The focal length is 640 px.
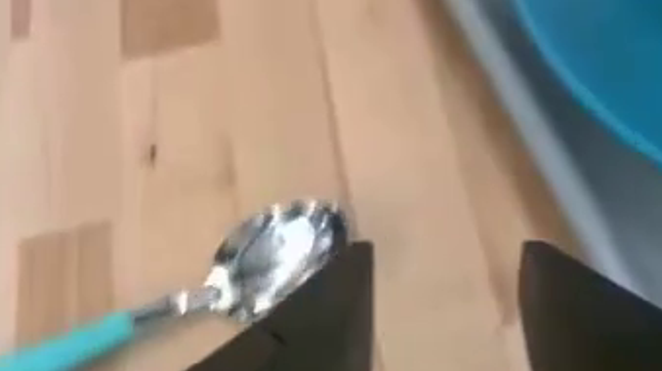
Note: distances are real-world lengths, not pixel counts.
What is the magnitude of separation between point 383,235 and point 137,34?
14.8 centimetres

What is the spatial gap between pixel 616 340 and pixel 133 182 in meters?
0.224

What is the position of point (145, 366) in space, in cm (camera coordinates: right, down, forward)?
(-6.5, 6.4, 23.4)

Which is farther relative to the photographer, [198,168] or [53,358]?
[198,168]

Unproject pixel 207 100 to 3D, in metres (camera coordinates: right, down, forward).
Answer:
(-0.051, -0.036, 0.271)

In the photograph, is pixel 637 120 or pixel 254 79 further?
pixel 254 79

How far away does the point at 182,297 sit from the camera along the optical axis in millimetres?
239

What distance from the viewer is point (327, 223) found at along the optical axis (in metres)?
0.222

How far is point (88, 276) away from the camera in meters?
0.251

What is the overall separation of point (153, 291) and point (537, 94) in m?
0.165

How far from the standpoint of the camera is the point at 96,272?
0.251 m

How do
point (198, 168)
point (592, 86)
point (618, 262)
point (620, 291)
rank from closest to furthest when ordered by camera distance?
point (620, 291), point (618, 262), point (592, 86), point (198, 168)

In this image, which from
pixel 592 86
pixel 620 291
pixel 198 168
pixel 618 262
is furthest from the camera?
pixel 198 168

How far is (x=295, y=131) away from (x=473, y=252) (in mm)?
86

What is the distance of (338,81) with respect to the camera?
0.861 ft

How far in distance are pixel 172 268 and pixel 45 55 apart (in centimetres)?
12.4

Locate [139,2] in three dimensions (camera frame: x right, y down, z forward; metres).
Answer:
(-0.088, -0.085, 0.297)

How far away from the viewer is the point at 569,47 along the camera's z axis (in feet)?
0.754

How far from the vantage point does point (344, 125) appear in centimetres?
25.4

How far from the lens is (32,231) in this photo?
0.263m

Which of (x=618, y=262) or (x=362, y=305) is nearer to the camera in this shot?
(x=362, y=305)

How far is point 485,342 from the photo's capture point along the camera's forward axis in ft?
0.703
